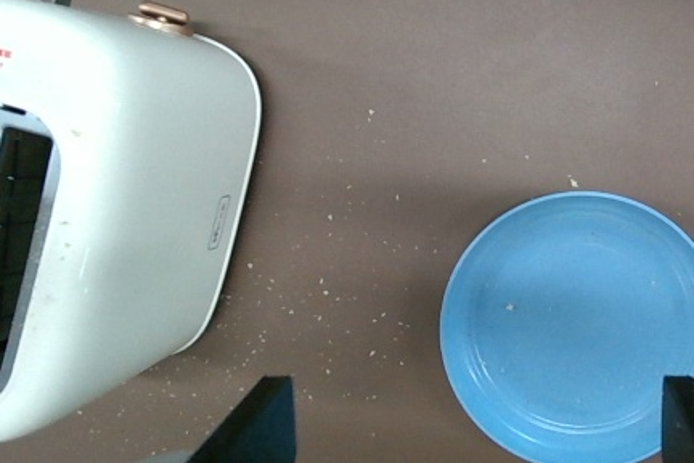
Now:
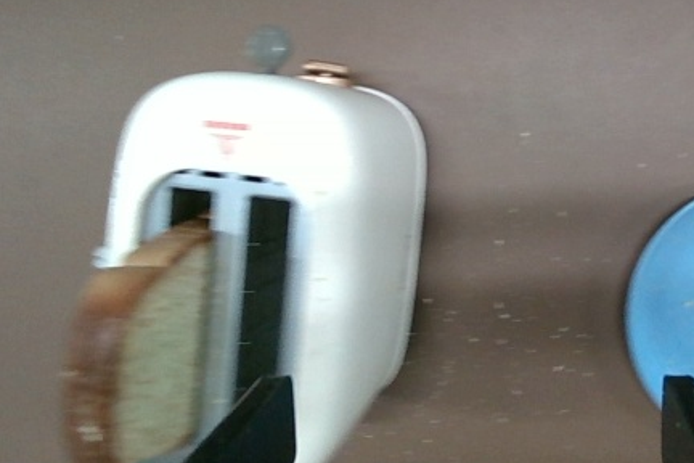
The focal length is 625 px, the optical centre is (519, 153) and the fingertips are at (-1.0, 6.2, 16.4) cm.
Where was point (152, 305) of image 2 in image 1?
out of view
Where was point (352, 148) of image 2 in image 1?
[123, 92]
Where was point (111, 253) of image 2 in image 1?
out of view
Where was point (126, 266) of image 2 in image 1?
out of view
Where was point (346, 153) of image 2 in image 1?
[113, 96]
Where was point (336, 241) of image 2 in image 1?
[88, 186]
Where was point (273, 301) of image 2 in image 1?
[24, 242]
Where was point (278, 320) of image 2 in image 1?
[25, 262]
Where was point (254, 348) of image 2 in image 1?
[5, 288]
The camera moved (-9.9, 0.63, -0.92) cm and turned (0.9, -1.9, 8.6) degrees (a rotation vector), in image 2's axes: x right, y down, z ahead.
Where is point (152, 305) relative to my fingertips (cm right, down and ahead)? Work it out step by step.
In image 1: out of view, so can't triangulate
Estimated depth ≈ 27.0 cm
Right of the camera ≈ -16.0 cm
Down from the camera ≈ 6.7 cm
From the fingertips = (right, down, depth) - fingertips = (-16.0, 6.7, 27.0) - (-1.0, 6.2, 16.4) = (-15.0, 0.5, 10.6) cm
Between the fingers? no
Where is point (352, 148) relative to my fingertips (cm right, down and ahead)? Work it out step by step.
In image 1: (123, 92)
Lens distortion: small
Without the rotation = (123, 92) rotated by (-0.9, 1.9, -8.6) degrees = (148, 160)
Disparity in x = 148 - 352 = -204 px
Pixels from centre = 148 - 519 = -371 px
Depth = (focal length · move right - pixels from centre · move ahead) / disparity = (625 · (-9.9) - (-371) · (-0.92)) / (-204) = (-6187.5 - 341.32) / (-204) = -6528.82 / (-204) = 32.0 cm
Right of the camera = (x - centre x) · depth / focal length = (352 - 519) · 32.0 / 625 = -8.6 cm
Down from the camera = (y - centre y) · depth / focal length = (148 - 153) · 32.0 / 625 = -0.3 cm
From the fingertips = (right, down, depth) - fingertips = (-8.6, -0.3, 32.0) - (-1.0, 6.2, 16.4) = (-7.6, -6.5, 15.6) cm
Between the fingers? no
